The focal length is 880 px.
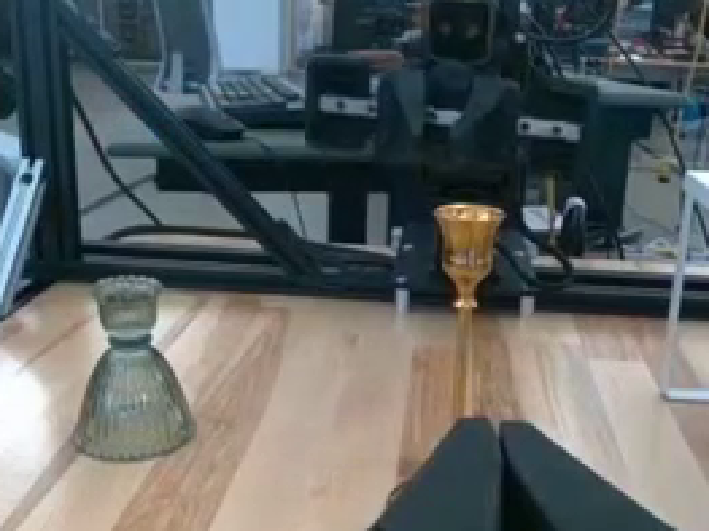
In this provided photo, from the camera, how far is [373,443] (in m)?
0.512

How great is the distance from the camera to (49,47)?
2.412 ft

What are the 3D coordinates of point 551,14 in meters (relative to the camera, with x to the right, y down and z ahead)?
(0.237, -0.300, 1.049)

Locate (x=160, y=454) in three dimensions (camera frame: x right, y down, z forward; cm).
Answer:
(-10.8, 10.6, 49.4)

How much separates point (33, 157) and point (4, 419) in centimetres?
30.0

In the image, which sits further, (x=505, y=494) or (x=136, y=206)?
(x=136, y=206)

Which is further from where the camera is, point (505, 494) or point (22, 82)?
point (22, 82)

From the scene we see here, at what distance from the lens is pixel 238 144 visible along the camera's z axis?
1.124 meters

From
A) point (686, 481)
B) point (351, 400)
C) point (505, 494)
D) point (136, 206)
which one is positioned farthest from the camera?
point (136, 206)

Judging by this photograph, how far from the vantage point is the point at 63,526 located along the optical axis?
1.396 ft

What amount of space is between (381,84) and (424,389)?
201 mm

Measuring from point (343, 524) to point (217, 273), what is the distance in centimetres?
38.7

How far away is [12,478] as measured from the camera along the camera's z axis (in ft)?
1.530

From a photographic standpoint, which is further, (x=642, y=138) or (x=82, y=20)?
(x=642, y=138)

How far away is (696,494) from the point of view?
45.9 centimetres

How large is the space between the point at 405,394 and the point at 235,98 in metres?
0.865

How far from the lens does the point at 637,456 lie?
49.8cm

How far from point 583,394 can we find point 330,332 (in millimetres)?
205

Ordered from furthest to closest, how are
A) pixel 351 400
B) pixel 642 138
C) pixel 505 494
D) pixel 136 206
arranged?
pixel 642 138, pixel 136 206, pixel 351 400, pixel 505 494

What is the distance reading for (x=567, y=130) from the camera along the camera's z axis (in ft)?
1.887

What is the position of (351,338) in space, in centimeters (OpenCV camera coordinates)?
(-0.1, 5.7, 67.8)

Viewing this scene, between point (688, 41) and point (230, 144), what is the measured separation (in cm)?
355.9

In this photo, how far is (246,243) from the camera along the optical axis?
0.853 metres
